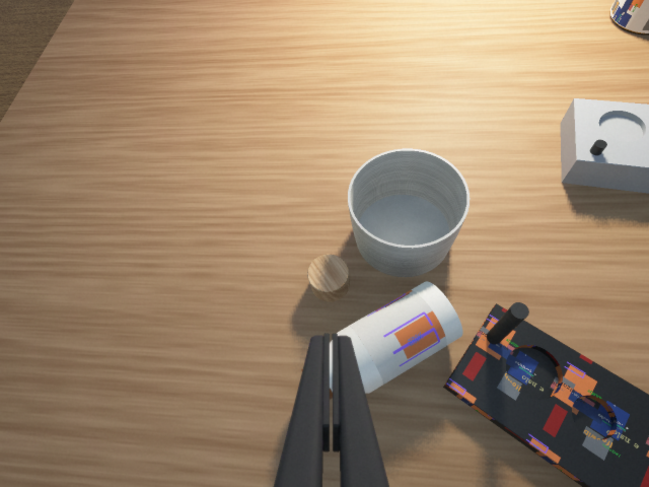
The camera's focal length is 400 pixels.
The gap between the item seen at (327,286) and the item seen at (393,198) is 2.0 cm.
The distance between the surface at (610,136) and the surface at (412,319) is 27.8 cm.
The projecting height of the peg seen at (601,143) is 1.0 cm.
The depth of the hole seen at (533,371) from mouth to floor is 0.9 cm.
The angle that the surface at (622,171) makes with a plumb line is 0 deg.
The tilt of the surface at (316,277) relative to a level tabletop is 0 deg.
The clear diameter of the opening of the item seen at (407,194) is 9.6 cm.
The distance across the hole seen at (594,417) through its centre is 3.0 cm.
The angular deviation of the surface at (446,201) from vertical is 4 deg.
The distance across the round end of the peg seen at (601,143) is 1.0 cm.
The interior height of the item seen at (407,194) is 6.3 cm.
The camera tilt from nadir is 29 deg.
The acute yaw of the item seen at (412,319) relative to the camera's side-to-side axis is 29 deg.
